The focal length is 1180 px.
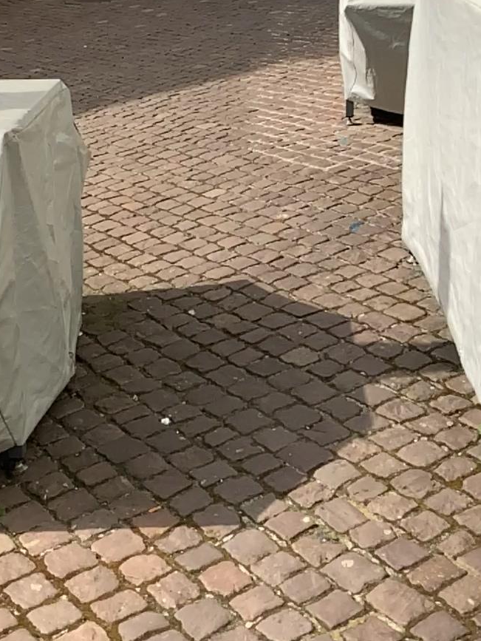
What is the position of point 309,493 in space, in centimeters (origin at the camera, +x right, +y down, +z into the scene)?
(15, 39, 273)

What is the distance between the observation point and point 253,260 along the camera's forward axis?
4.06 m

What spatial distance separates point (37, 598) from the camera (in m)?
2.45

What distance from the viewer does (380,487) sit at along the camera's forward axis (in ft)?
8.96

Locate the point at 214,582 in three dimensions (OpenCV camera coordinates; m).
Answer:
(-0.05, 0.52, 2.46)

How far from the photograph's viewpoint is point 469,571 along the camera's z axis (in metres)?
2.42

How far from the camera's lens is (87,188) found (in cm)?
486

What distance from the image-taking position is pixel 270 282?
3.88m

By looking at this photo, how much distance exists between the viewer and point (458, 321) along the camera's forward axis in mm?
3038

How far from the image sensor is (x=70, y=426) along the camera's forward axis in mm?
3130

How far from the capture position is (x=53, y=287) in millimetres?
3104
